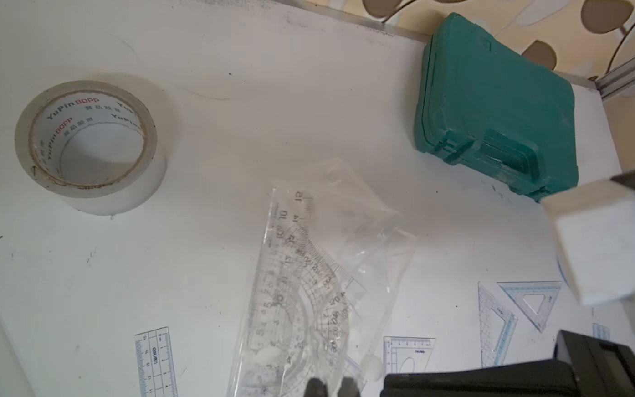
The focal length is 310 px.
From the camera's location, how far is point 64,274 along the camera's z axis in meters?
0.265

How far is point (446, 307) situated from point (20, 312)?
410 millimetres

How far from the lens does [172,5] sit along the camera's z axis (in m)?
0.374

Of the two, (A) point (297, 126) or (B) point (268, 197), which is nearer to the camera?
(B) point (268, 197)

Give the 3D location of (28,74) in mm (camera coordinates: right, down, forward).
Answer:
(-271, -108, 308)

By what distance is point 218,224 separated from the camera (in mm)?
312

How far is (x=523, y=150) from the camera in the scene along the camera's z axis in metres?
0.408

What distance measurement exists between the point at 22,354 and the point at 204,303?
0.134 meters

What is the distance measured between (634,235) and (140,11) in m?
0.447

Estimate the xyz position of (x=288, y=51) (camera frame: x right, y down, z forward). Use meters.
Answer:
(-0.036, -0.172, 0.401)

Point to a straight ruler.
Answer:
[285, 233]

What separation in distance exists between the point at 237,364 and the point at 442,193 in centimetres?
31.4

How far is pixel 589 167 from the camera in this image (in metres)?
0.514

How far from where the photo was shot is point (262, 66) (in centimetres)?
38.3

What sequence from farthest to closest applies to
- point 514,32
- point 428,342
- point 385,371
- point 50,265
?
point 514,32, point 428,342, point 385,371, point 50,265

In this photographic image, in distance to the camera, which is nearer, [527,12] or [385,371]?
[385,371]

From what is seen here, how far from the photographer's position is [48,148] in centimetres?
26.9

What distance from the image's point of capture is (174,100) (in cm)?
33.9

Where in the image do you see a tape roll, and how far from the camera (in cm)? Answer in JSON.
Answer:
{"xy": [90, 145], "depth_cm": 30.4}
